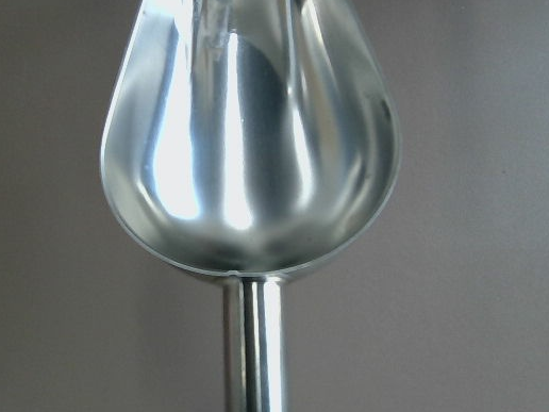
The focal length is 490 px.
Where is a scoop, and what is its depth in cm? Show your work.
Location: (252, 139)
Endpoints: (101, 147), (365, 228)
Apparent span = √((365 - 101)² + (228 - 147)²) = 276 px
True span ≈ 8.5 cm
Distance from the camera = focal length · true span / apparent span = 490 · 8.5 / 276 = 15.1 cm
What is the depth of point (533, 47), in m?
0.334
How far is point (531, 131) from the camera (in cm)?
33.5
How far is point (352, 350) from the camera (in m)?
0.334
